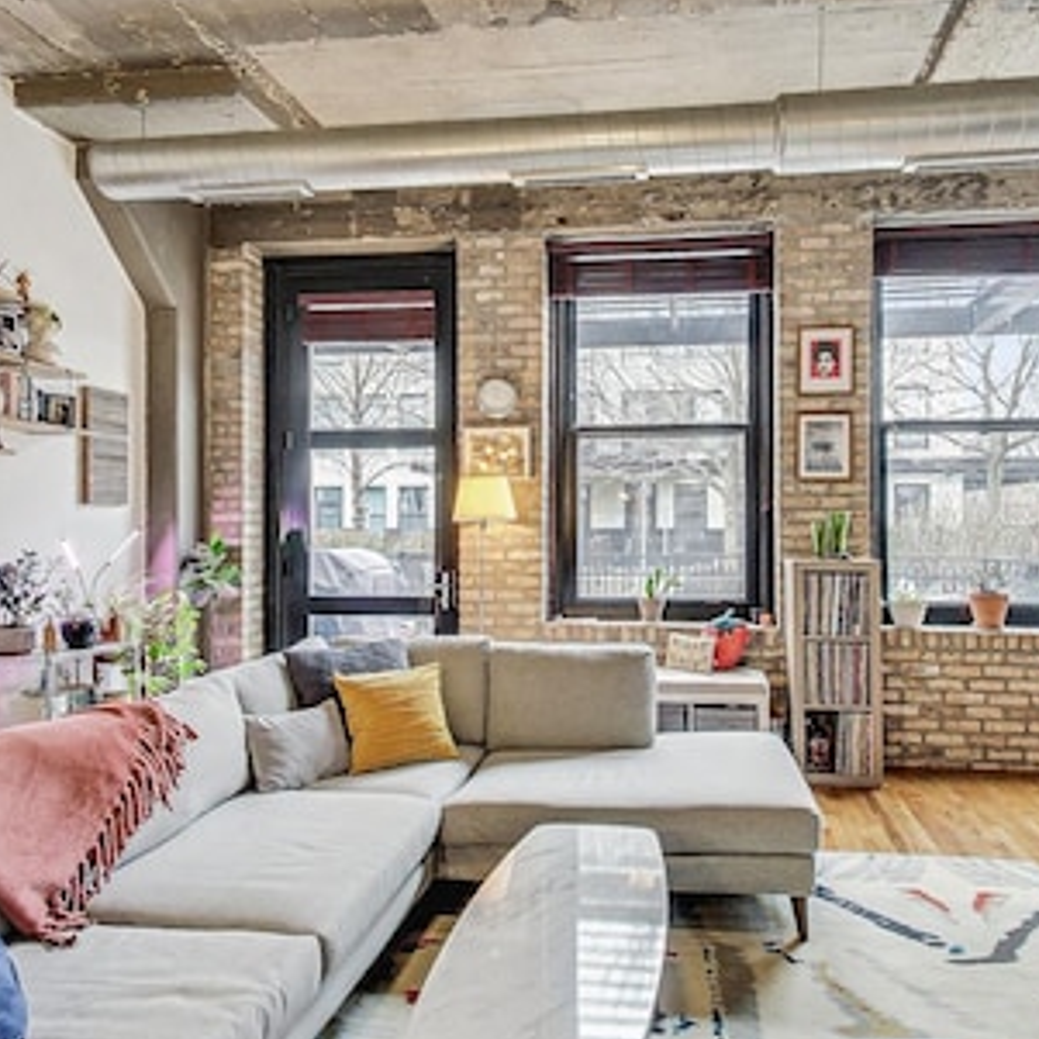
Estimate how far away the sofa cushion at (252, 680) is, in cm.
336.9
